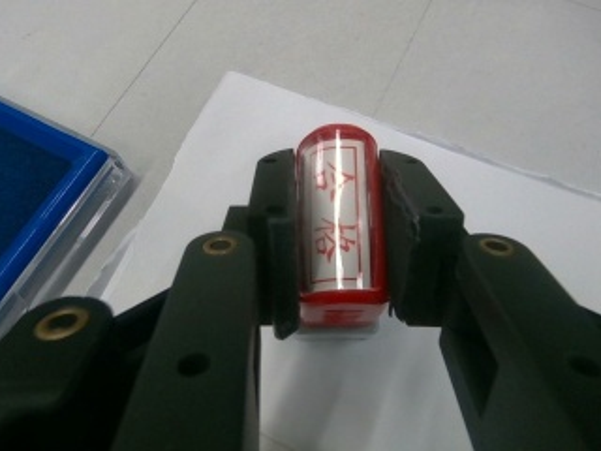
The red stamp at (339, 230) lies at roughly 10.1cm from the camera.
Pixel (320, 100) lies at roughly 15.5cm from the camera.
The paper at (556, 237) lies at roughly 13.3cm from the camera.
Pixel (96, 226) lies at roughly 13.9cm from the camera.
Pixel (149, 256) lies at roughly 13.4cm from the camera.
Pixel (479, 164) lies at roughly 14.3cm from the camera.
